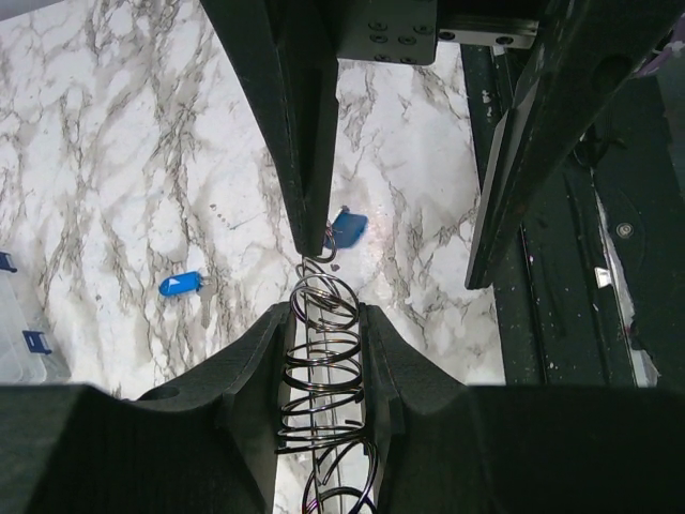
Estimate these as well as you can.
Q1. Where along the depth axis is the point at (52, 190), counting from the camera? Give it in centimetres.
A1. 53 centimetres

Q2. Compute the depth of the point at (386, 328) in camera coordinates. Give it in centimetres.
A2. 12 centimetres

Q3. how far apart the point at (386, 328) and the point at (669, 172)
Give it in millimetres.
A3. 349 millimetres

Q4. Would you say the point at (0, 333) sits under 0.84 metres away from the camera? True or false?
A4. True

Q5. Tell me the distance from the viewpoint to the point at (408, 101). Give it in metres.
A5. 0.42 metres

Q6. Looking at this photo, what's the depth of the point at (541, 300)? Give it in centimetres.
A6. 35 centimetres

